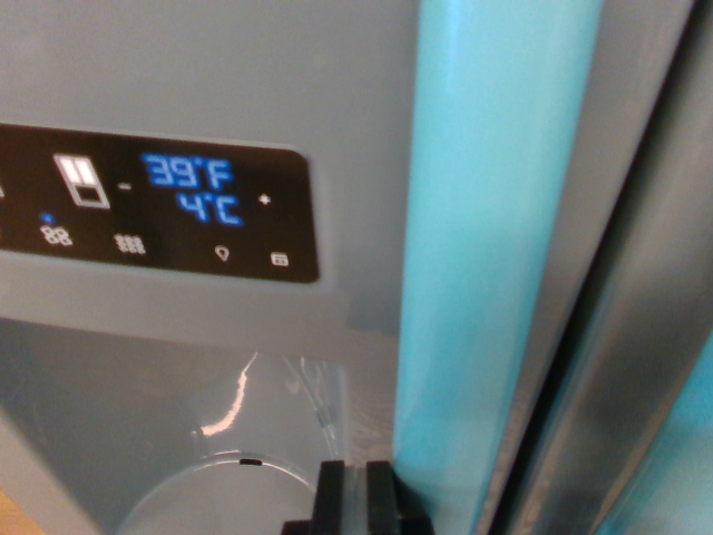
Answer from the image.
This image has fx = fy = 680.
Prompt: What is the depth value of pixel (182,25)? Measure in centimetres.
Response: I'd estimate 12 centimetres.

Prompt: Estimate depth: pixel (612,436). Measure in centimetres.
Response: It's 14 centimetres away.

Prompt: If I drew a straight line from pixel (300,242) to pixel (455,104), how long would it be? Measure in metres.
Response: My estimate is 0.05 metres.

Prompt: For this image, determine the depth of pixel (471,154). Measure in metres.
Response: Looks like 0.10 metres.

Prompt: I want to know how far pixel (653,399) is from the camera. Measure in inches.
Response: Pixel (653,399) sits about 5 inches away.

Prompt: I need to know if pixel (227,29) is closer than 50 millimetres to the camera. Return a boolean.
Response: False

